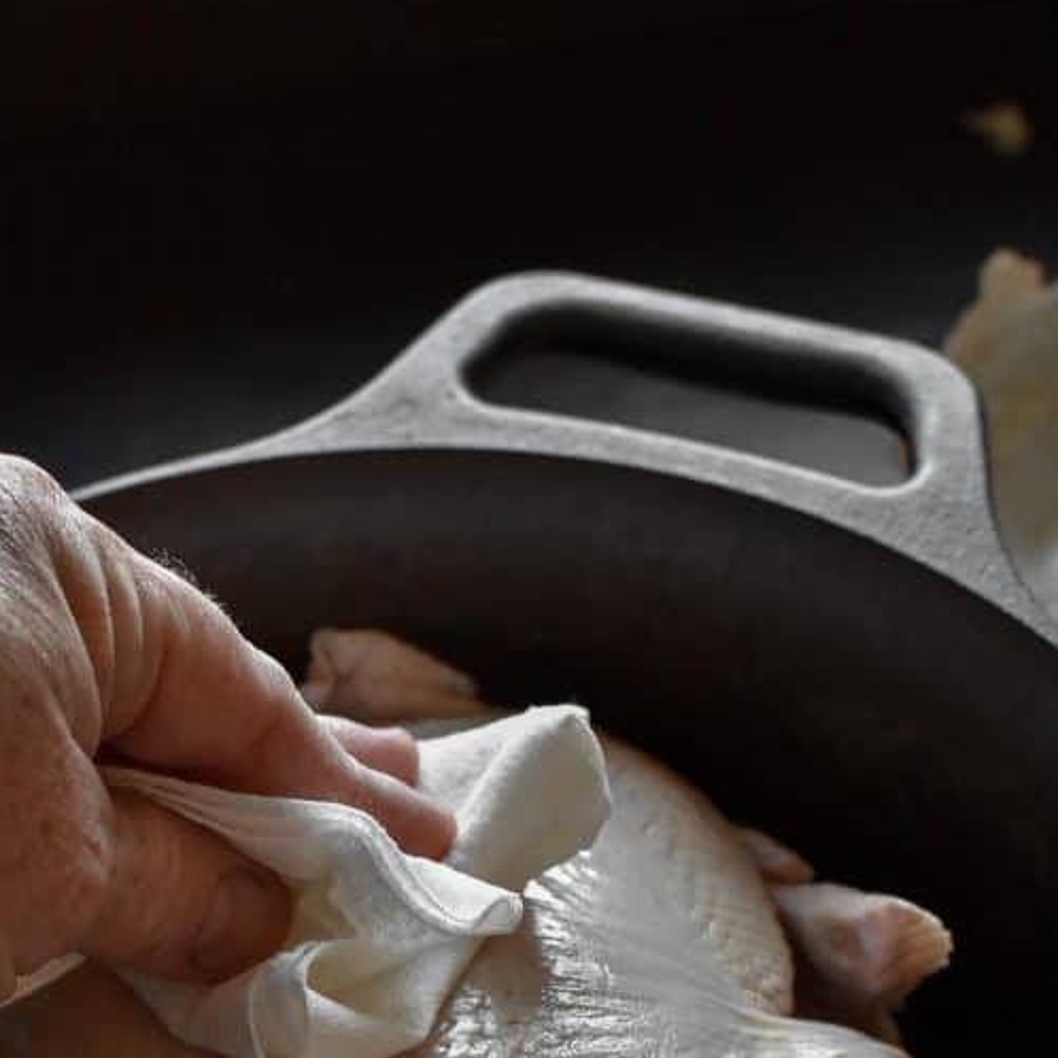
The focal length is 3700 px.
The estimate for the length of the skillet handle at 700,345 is 6.2 in.
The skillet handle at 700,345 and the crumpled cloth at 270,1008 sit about 9.3 in from each other.
